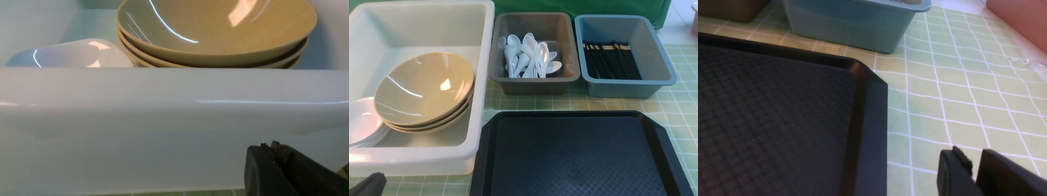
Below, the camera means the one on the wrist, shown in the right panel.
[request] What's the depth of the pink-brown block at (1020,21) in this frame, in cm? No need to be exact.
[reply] 53 cm
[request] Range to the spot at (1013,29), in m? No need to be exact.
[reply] 0.54 m
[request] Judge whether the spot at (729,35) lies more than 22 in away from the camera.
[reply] no
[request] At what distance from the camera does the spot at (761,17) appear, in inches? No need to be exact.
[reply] 15 in
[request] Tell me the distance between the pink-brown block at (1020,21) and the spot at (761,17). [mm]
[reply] 510 mm
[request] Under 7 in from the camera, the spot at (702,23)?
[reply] no
